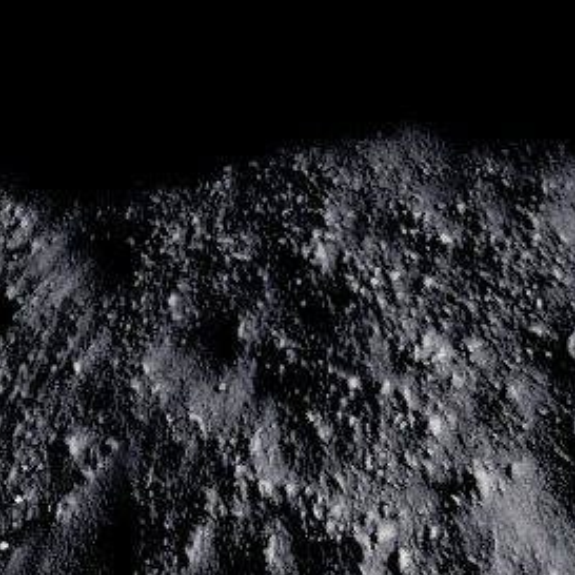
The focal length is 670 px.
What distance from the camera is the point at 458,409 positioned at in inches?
151

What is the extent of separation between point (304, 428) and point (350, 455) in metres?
0.32

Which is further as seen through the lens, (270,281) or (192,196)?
(192,196)

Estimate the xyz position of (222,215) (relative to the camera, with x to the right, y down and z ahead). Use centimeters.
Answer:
(-48, -59, 531)

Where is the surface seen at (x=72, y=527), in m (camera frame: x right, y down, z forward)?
(-1.14, 1.26, 4.23)

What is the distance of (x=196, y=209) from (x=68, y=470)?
203 cm

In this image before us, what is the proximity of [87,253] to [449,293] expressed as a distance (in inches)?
117

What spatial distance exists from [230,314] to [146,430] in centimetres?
85

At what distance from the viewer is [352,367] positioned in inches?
164

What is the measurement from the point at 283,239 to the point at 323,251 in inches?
14.2

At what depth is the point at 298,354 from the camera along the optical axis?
4.34 m

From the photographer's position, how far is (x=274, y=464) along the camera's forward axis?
4.02 m

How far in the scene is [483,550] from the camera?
3.46 metres

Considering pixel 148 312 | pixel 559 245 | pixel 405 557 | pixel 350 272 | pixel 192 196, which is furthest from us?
pixel 192 196

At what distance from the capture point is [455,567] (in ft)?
11.4

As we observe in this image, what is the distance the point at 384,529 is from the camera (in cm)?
366

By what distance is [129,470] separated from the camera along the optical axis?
14.1 feet

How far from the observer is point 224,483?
4.06m

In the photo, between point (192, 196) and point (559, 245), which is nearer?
point (559, 245)

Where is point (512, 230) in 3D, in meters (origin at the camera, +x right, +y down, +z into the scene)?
(1.51, -0.39, 4.33)

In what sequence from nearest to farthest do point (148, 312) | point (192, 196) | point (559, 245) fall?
point (559, 245), point (148, 312), point (192, 196)

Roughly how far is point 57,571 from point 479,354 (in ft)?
8.35

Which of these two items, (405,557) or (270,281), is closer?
(405,557)
